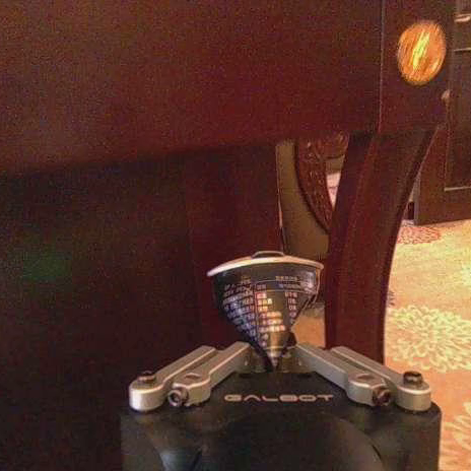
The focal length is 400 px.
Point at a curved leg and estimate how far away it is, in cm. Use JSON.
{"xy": [383, 162], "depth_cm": 36.7}
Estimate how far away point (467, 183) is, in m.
1.957
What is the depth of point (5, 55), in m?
0.233
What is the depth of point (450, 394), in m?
0.921
